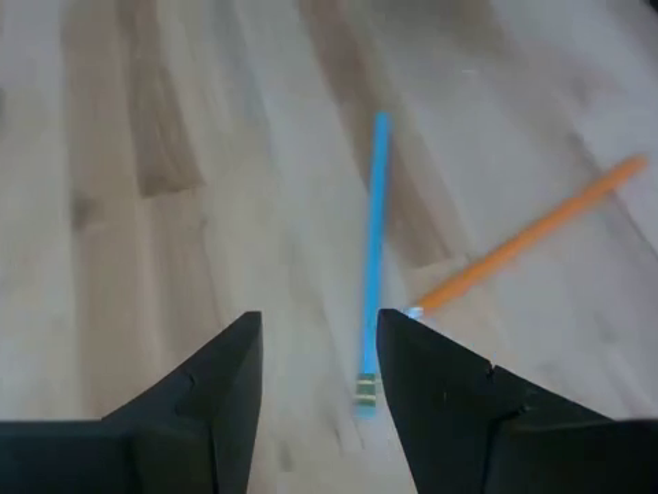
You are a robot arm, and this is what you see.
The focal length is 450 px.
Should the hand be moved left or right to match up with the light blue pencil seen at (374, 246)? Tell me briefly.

Looks like right.

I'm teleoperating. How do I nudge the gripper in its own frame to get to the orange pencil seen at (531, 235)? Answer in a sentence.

It's 4.8 in right, 0.8 in down and 5.0 in forward in the gripper's frame.

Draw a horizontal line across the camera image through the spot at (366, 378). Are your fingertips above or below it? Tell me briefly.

The fingertips appear above the spot at (366, 378) in the camera image.

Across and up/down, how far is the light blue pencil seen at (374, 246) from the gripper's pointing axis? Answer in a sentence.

It's 1.6 in right and 1.1 in down in the gripper's frame.

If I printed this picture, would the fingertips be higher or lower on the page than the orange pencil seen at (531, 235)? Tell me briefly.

In the picture, the fingertips appear lower than the orange pencil seen at (531, 235).

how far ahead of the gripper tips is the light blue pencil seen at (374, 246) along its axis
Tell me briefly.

5.1 in along the approach axis.

